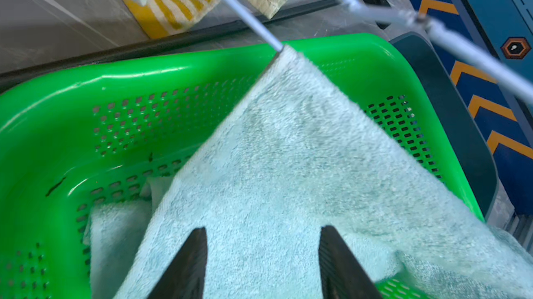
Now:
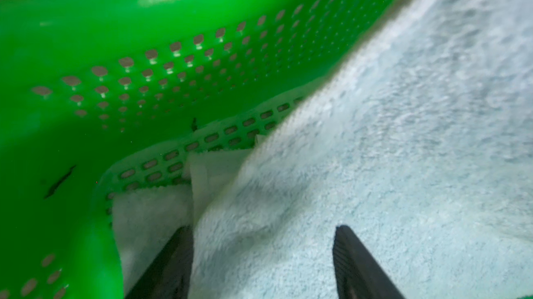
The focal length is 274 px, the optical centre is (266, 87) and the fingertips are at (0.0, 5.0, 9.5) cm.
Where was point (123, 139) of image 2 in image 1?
[101, 162]
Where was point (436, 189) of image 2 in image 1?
[287, 200]
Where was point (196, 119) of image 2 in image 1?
[152, 153]
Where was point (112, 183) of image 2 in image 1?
[84, 197]
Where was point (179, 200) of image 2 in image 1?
[139, 210]
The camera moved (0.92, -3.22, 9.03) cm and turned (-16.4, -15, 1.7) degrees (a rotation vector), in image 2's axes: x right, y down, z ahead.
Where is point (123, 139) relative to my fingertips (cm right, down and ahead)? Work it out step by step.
Same point in image 1: (101, 162)
Lens distortion: small
Corrected for the turn = (101, 162) rotated by (16.4, 15, -1.7) degrees = (192, 81)
Shift in x = 192 - 123 = 69 px
Pixels from centre = 192 - 266 = -74 px
Depth = (focal length * move right - pixels from centre * move ahead) / shift = (274 * 0.92 - (-74) * 9.03) / 69 = (252.08 - (-668.22)) / 69 = 920.3 / 69 = 13.3 cm
Right of the camera = (x - centre x) * depth / focal length = (123 - 266) * 13.3 / 274 = -6.9 cm
Down from the camera = (y - centre y) * depth / focal length = (139 - 87) * 13.3 / 274 = 2.5 cm
Offset = (right, down, depth) - fingertips = (-6.9, 2.5, 13.3) - (0.0, 5.0, 9.5) = (-6.9, -2.5, 3.8) cm
Would closing now pinch that exact spot? no
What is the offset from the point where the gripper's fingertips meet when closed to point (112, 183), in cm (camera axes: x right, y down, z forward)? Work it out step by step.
Same point in image 1: (84, 197)
Lens distortion: small
Corrected for the turn = (84, 197) rotated by (16.4, 15, -1.7) degrees = (183, 109)
Shift in y = 109 - 183 = -74 px
Pixels from centre = 109 - 87 = 22 px
Depth = (focal length * move down - pixels from centre * move ahead) / shift = (274 * (-3.22) - 22 * 9.03) / (-74) = (-882.28 - 198.66) / (-74) = -1080.94 / (-74) = 14.6 cm
Right of the camera: about -8.2 cm
Down from the camera: about 4.8 cm
Offset = (right, down, depth) - fingertips = (-8.2, 4.8, 14.6) - (0.0, 5.0, 9.5) = (-8.2, -0.2, 5.1) cm
Would closing now pinch that exact spot? no
